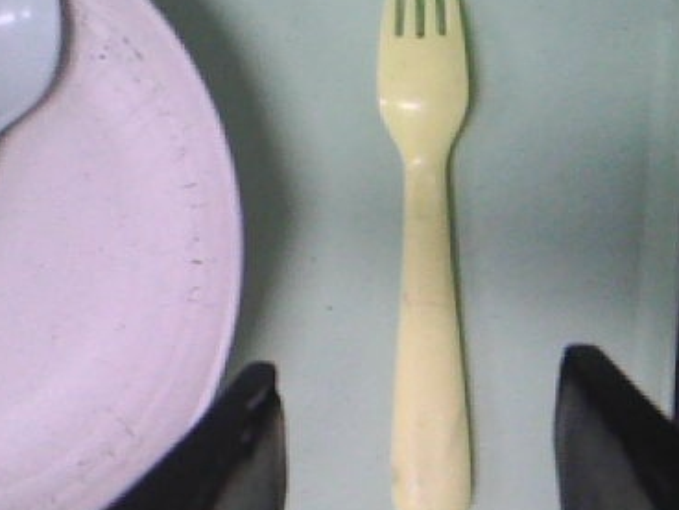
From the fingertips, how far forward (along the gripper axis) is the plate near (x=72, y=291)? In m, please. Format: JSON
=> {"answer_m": 0.135}
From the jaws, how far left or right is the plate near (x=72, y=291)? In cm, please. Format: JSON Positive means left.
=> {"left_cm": 10.2}
